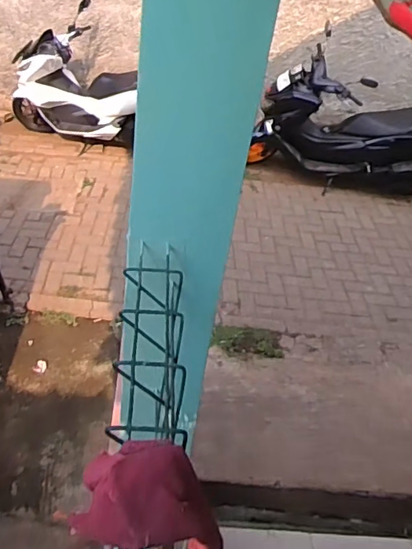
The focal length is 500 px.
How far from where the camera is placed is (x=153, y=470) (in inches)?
24.81

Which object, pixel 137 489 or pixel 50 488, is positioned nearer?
pixel 137 489

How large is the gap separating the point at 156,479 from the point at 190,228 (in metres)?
0.470

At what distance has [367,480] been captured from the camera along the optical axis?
105.03 inches

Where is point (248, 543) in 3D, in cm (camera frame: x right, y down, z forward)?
(16.4, 109.6, 231.7)

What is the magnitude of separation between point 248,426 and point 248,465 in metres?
0.207

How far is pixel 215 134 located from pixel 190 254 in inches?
9.87

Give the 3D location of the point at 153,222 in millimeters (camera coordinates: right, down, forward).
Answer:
(-100, -100, 943)

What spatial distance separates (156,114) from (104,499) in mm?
553

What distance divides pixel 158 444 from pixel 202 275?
41.8cm

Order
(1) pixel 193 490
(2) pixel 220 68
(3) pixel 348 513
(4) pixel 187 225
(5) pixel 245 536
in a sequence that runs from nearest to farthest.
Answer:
(1) pixel 193 490, (2) pixel 220 68, (4) pixel 187 225, (5) pixel 245 536, (3) pixel 348 513

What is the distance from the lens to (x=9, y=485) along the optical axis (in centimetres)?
261.5

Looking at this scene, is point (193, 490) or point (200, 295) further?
point (200, 295)

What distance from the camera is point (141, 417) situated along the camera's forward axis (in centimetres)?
93.2

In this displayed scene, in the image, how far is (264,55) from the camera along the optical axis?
74.4 centimetres

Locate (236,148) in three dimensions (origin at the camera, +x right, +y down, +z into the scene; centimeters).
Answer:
(5.3, -22.2, 86.7)

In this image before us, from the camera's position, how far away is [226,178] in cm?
90.1

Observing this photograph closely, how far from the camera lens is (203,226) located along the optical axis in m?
0.967

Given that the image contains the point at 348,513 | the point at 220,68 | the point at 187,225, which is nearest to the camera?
the point at 220,68

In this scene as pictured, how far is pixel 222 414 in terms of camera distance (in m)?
2.747

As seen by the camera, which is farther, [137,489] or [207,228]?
[207,228]

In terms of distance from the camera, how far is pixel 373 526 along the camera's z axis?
102.35 inches

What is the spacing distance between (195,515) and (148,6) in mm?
668
